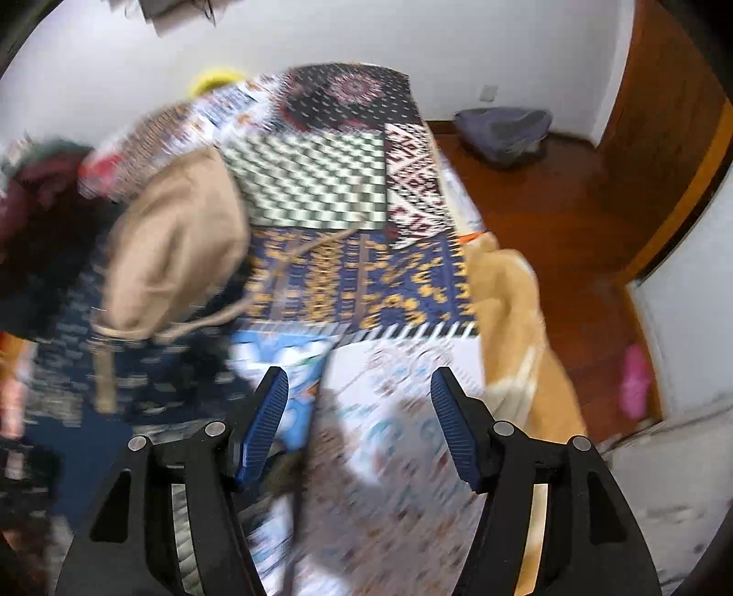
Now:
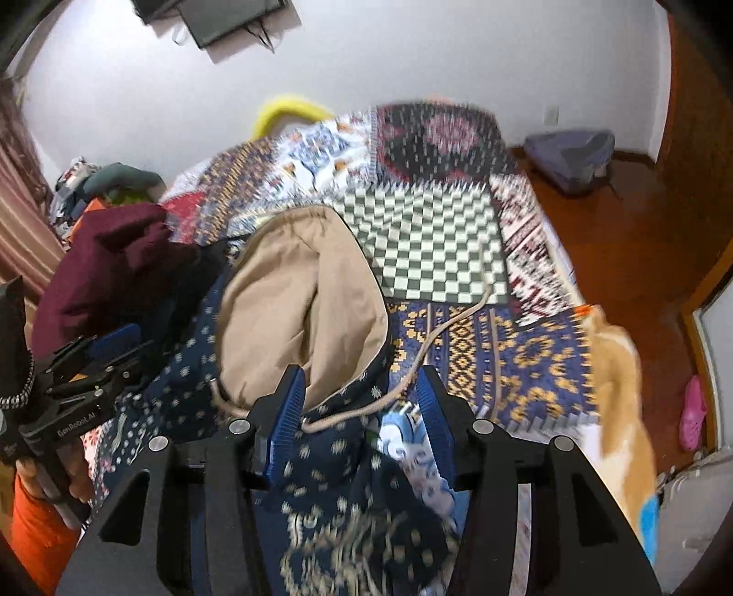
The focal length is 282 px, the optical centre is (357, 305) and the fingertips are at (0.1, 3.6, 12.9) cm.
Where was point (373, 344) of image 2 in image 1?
[228, 261]
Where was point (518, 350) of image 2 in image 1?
[388, 270]
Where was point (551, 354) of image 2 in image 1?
[418, 265]
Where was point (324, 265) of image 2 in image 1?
[200, 197]
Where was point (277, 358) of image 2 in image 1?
[148, 279]
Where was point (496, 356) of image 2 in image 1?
[361, 275]
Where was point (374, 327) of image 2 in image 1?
[233, 247]
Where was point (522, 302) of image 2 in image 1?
[400, 228]
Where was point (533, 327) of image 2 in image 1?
[409, 248]
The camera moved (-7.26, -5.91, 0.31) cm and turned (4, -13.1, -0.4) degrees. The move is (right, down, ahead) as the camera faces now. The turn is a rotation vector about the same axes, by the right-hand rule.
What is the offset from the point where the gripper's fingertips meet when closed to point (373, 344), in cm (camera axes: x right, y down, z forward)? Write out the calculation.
In image 1: (228, 261)
Lens distortion: too large to triangulate
Depth by eye: about 25.8 cm
Right of the camera = (x - centre x) * depth / focal length = (373 - 357) * 25.8 / 282 = 1.5 cm
Down from the camera = (y - centre y) * depth / focal length = (344 - 305) * 25.8 / 282 = 3.6 cm
From the fingertips = (right, down, depth) - fingertips = (1.5, 3.6, 25.8) - (0.1, 3.6, 12.9) = (1.4, 0.0, 12.9) cm
If I closed now, would that point be between the fingertips? no
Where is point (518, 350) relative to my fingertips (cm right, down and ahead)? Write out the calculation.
In image 1: (388, 270)
Lens distortion: too large to triangulate
Depth by eye: about 23.6 cm
Right of the camera: about 15.4 cm
Down from the camera: about 4.4 cm
From the fingertips = (right, down, depth) - fingertips = (15.4, 4.4, 23.6) - (0.1, 3.6, 12.9) = (15.3, 0.8, 10.7) cm
If I closed now, would that point be between the fingertips? no
